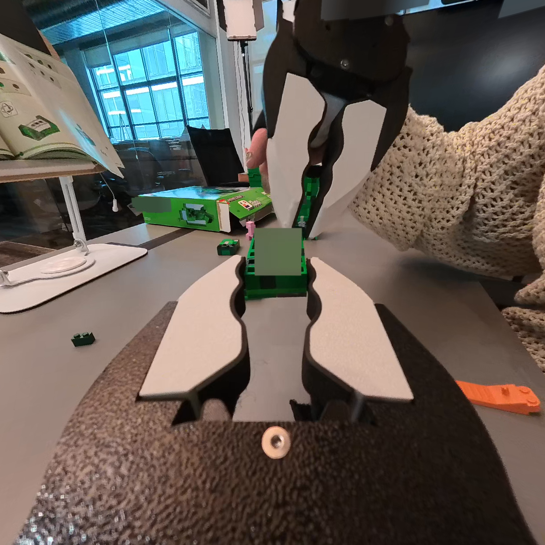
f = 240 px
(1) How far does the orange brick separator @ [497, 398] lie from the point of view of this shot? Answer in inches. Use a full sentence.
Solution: Along the camera's viewing axis, the orange brick separator @ [497, 398] is 6.7 inches out.
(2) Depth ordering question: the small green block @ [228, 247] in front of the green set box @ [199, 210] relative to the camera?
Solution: yes
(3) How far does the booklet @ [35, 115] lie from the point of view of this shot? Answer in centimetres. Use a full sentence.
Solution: Seen from the camera, the booklet @ [35, 115] lies at a depth of 31.4 centimetres.
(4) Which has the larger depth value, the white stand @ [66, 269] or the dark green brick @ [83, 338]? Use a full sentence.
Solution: In this photo, of the white stand @ [66, 269] and the dark green brick @ [83, 338], the more distant one is the white stand.
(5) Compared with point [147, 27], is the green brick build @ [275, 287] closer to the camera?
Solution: yes
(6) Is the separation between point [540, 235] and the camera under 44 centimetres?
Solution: yes
